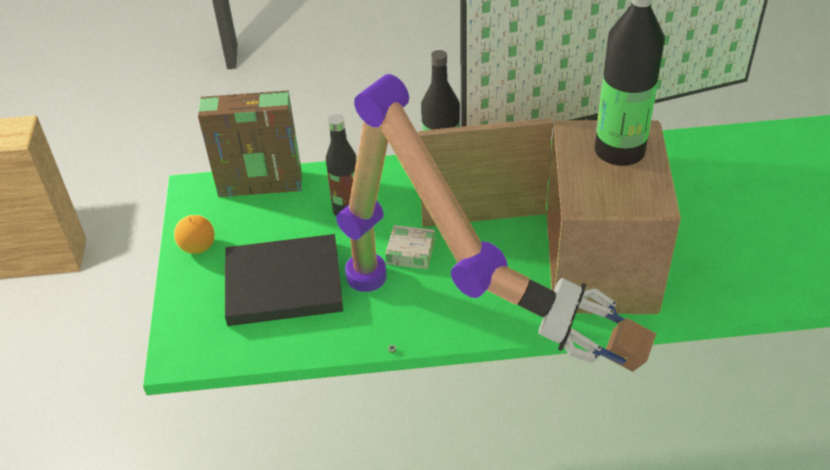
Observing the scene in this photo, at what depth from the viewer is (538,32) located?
1.710m

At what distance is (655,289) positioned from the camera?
1684 mm

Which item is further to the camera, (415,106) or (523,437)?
(415,106)

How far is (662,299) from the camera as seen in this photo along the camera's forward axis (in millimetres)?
1709

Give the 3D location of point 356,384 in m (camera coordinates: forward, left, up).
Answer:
(2.541, 0.152, -0.391)

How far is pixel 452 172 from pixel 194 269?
1.723ft

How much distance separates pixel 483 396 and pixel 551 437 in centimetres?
20.7

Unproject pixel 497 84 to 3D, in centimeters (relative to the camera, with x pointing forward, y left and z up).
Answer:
(176.2, -15.0, 27.3)

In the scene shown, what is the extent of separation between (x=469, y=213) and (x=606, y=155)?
0.335 metres

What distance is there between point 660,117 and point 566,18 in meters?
1.650

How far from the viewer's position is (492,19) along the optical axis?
165.9cm

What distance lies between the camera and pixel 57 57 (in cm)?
364.1

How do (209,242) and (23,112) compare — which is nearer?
(209,242)

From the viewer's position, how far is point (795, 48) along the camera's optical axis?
349.9 centimetres

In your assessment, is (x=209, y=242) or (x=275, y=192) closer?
(x=209, y=242)

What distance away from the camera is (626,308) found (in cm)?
172.4

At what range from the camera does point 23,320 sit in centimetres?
273.9
